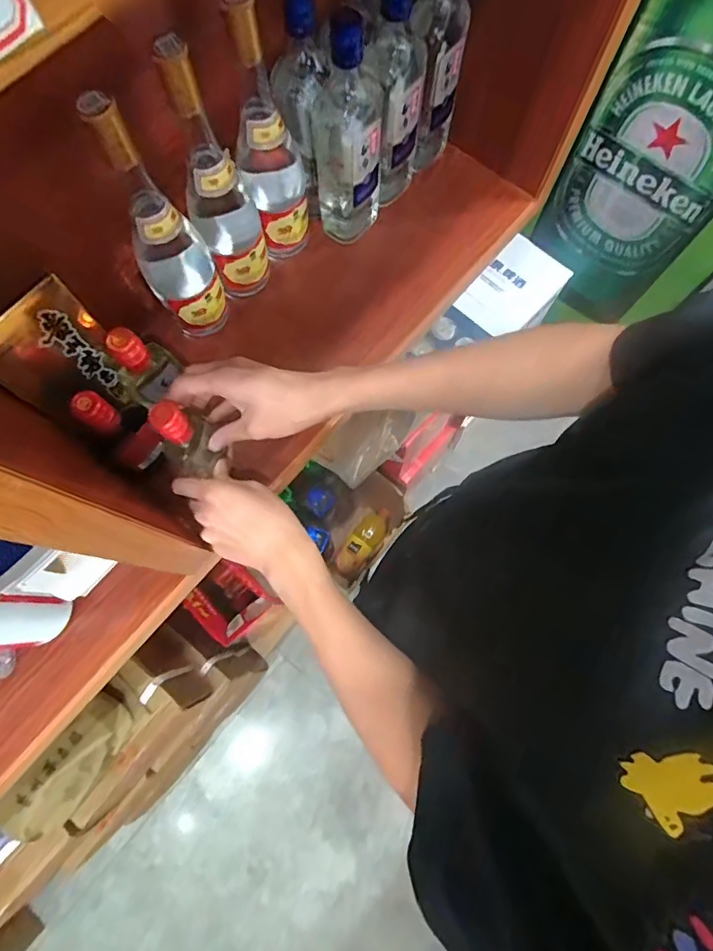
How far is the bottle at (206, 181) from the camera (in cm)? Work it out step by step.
Edge pixels: (154, 41), (261, 289)
Actual span ≈ 27.5 cm
Span in the image = √((261 - 154)² + (289 - 41)²) = 270 px
Focal length ≈ 500 px
Distance from the camera = focal length · actual span / span in the image = 500 · 27.5 / 270 = 50.9 cm
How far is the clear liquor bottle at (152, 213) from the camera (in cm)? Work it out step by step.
Edge pixels: (88, 90), (210, 333)
Actual span ≈ 27.1 cm
Span in the image = √((210 - 88)² + (333 - 90)²) = 272 px
Distance from the camera = focal length · actual span / span in the image = 500 · 27.1 / 272 = 49.8 cm
